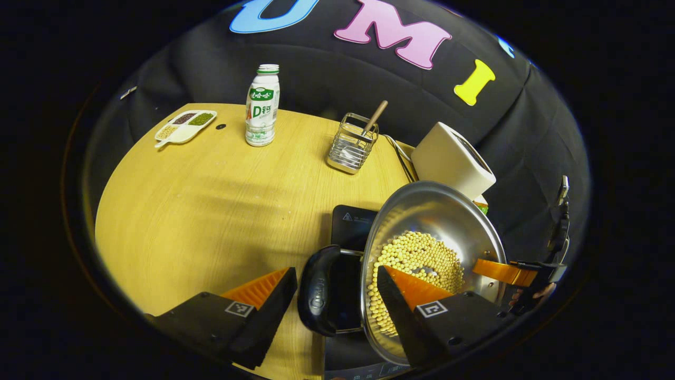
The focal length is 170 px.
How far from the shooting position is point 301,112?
530 millimetres

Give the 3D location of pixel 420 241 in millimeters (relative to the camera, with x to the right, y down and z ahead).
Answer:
(128, 85, 227)

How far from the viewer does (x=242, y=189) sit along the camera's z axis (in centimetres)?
24.8

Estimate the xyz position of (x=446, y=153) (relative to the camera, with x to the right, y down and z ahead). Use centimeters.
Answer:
(24.2, -10.0, 30.9)

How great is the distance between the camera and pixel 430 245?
226mm

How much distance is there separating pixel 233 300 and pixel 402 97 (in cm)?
69.3

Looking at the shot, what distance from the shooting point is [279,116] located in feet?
1.384

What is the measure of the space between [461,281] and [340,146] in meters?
0.374

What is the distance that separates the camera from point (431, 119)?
21.98 inches

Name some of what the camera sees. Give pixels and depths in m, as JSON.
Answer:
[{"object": "pot", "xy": [432, 248], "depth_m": 0.224}]

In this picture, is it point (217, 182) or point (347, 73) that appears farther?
point (347, 73)

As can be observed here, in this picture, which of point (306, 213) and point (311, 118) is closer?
point (306, 213)

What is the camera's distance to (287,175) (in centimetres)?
29.7

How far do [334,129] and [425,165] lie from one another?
0.274 metres

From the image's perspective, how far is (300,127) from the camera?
16.08 inches

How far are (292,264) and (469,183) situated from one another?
350 mm

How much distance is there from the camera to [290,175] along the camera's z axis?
0.299 m

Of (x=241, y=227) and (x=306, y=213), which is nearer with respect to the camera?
(x=241, y=227)
